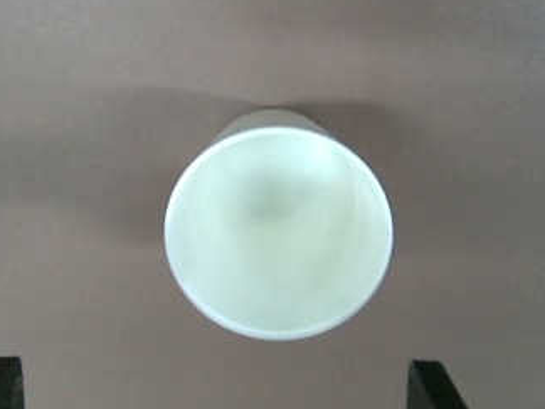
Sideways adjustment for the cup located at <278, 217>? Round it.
Right by 0.02 m

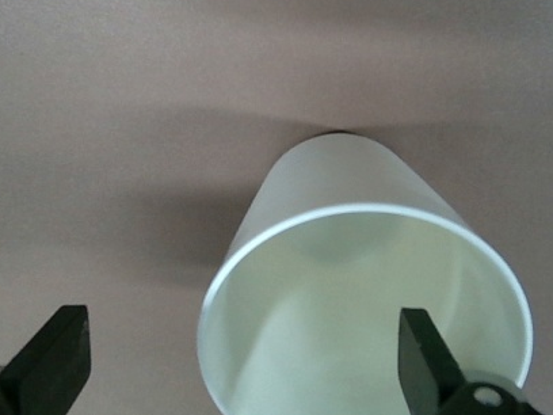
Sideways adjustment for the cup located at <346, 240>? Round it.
Right by 0.04 m

